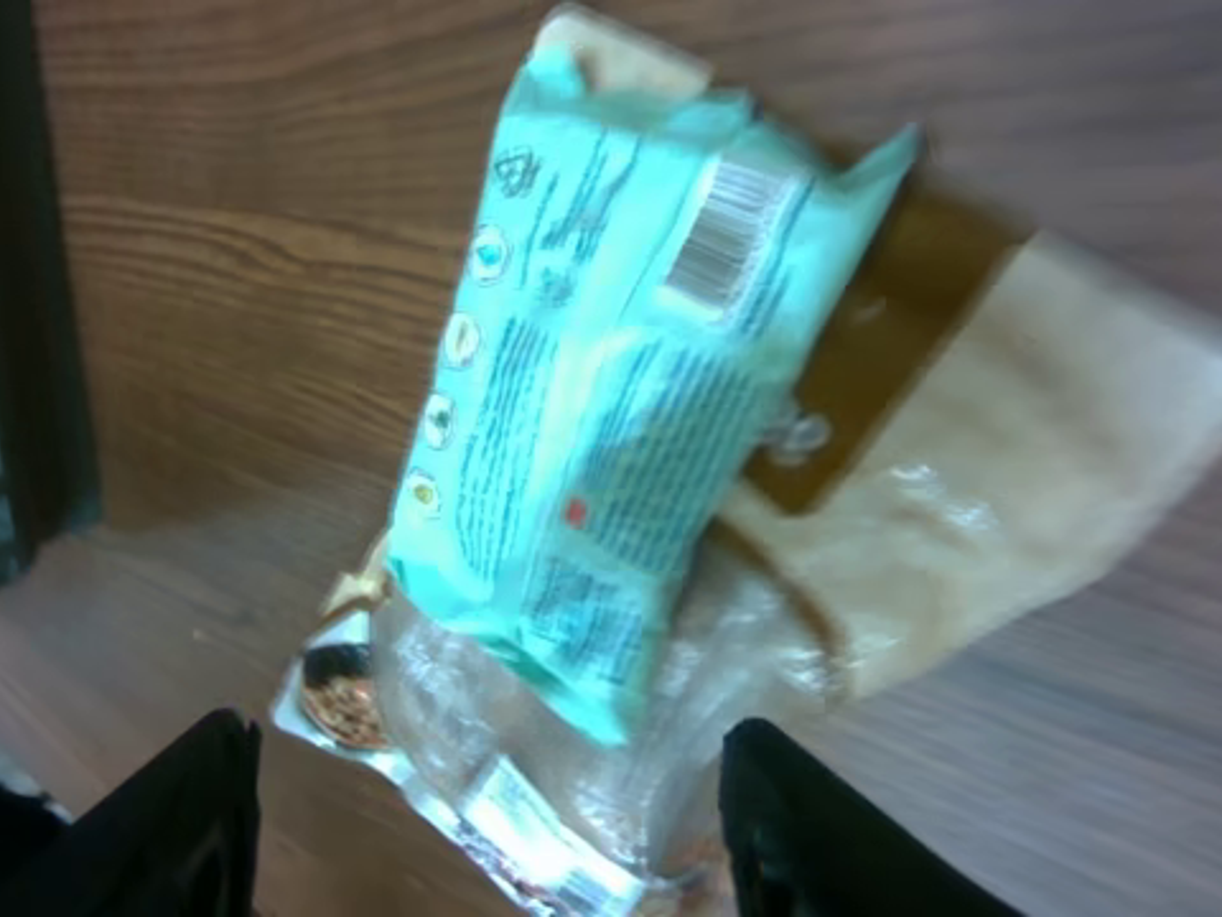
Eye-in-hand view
Prompt: In the real world which is larger: the teal packet at [675, 230] or the barcode at [709, 276]?
Response: the teal packet

Prompt: So how far is the teal packet at [675, 230] from the barcode at [709, 276]? A rough figure will do.
Response: roughly 0.01m

Prompt: Estimate the distance from the camera to the teal packet at [675, 230]. A rough figure will do.
Response: roughly 0.15m

Prompt: Give the depth of the barcode at [709, 276] relative to the camera. A rough figure will do.
Response: roughly 0.15m

